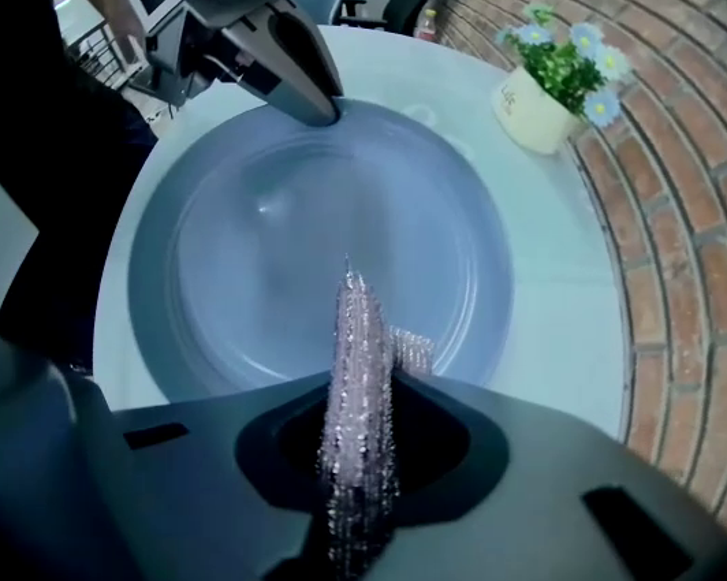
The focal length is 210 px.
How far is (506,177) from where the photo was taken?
17.4 cm

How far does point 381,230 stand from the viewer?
0.14 meters

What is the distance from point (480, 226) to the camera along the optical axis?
0.418ft

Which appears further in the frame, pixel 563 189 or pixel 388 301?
pixel 563 189

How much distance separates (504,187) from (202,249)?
10.82 inches

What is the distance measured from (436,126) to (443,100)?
2.68 inches

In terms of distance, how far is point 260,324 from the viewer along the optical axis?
0.13 m

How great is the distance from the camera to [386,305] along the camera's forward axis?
13.2cm

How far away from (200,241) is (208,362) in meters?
0.08

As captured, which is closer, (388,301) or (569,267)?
(388,301)

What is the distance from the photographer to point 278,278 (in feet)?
0.43

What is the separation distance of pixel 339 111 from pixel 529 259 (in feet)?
0.69

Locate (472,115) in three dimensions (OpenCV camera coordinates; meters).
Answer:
(0.137, -0.221, 0.190)

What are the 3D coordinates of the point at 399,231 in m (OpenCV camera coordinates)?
(0.026, -0.042, 0.143)

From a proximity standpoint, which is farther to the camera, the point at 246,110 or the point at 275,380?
the point at 246,110

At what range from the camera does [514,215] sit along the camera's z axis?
165 millimetres

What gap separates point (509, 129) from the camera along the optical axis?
0.601ft
